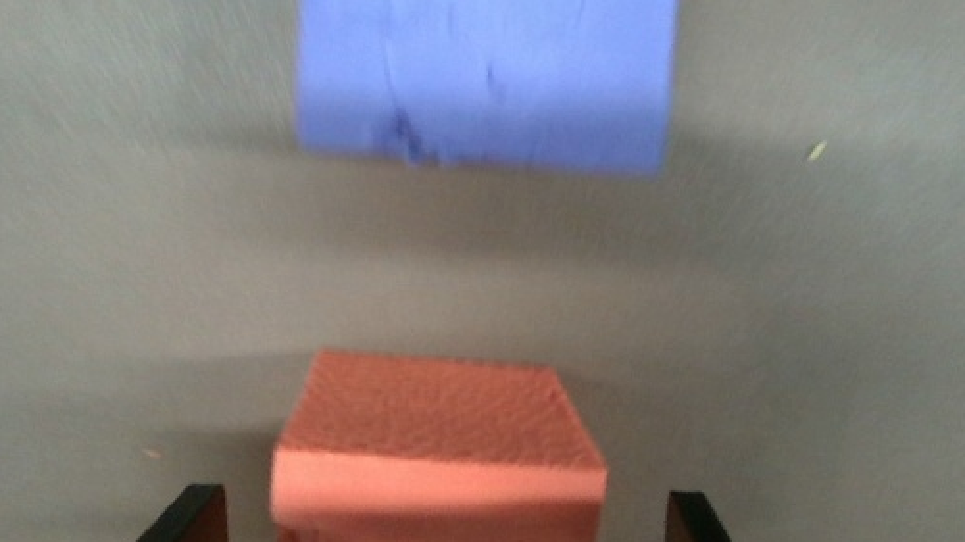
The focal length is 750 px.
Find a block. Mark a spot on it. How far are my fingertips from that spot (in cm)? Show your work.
Where the fingertips would meet: pixel (447, 533), depth ≈ 16.4 cm
Block: pixel (439, 483), depth ≈ 13.0 cm
Ahead = object depth − fingertip depth = 13.0 − 16.4 = -3.4 cm
Right of the fingertips ≈ 0.1 cm
Down from the fingertips ≈ -2.2 cm
Straight-line distance = √(ahead² + right² + down²) = √((-3.4)² + 0.1² + (-2.2)²) = 4.1 cm
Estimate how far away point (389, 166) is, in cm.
17.7
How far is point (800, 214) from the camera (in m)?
0.191
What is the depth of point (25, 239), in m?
0.169
